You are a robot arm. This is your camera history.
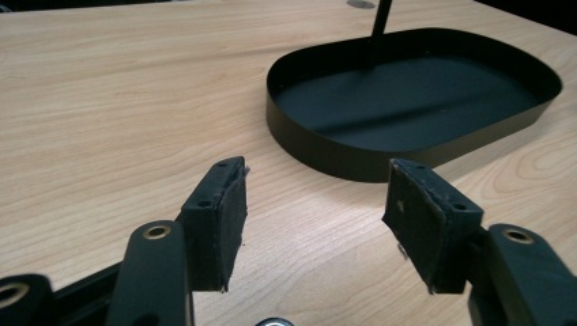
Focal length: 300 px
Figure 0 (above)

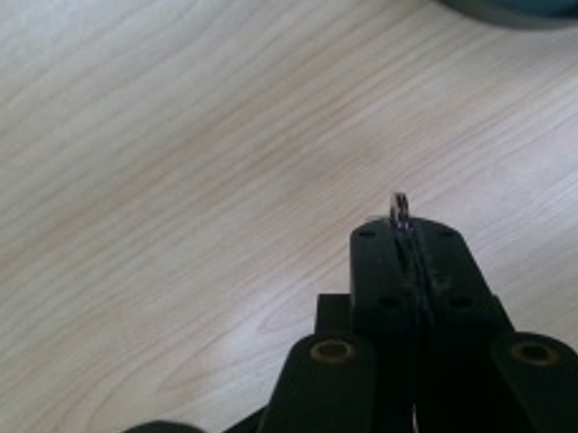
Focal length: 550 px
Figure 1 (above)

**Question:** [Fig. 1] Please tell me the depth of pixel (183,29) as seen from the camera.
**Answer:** Maybe 0.207m.

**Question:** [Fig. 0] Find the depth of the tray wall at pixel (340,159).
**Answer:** 0.192m from the camera.

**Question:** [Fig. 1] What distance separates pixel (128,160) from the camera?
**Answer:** It's about 0.217m away.

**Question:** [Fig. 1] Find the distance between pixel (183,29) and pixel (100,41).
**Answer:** Approximately 0.031m.

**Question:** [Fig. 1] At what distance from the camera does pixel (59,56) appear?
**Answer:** About 0.211m from the camera.

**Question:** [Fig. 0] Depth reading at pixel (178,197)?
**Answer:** Approximately 0.180m.

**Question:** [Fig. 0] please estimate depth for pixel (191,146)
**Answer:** The depth is 0.215m.

